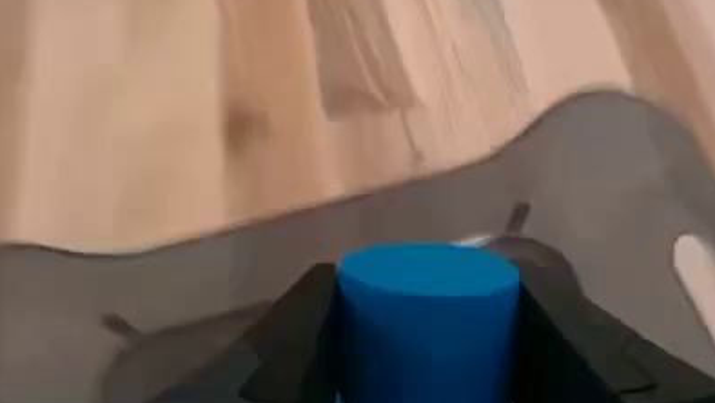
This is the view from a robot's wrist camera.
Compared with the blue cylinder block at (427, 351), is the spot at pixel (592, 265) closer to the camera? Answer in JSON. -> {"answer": false}
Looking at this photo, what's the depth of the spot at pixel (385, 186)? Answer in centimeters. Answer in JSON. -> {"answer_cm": 24.5}
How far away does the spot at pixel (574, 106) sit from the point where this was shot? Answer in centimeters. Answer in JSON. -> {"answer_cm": 25.7}
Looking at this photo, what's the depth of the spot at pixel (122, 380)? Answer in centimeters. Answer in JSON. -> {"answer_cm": 21.6}
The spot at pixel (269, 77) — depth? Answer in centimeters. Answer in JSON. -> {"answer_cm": 27.1}
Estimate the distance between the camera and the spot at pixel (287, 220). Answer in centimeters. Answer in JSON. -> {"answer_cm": 24.0}
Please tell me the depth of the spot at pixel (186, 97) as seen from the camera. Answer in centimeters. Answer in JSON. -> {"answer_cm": 26.8}
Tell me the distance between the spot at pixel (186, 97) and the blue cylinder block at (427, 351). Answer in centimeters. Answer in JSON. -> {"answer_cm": 21.4}
